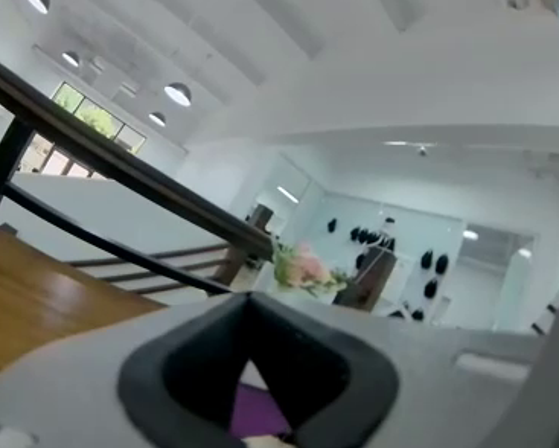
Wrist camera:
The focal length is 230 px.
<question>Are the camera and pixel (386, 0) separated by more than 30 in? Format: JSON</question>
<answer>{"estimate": true}</answer>
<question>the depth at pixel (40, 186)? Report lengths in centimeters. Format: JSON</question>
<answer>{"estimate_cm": 120.4}</answer>
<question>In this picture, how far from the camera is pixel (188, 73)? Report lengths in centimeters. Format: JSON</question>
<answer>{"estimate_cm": 432.8}</answer>
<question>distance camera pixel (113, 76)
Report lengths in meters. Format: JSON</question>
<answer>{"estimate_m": 3.851}</answer>
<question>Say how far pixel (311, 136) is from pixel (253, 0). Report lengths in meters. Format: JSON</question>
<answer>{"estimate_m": 2.499}</answer>
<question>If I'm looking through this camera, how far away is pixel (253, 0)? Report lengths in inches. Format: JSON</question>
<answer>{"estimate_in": 100.7}</answer>
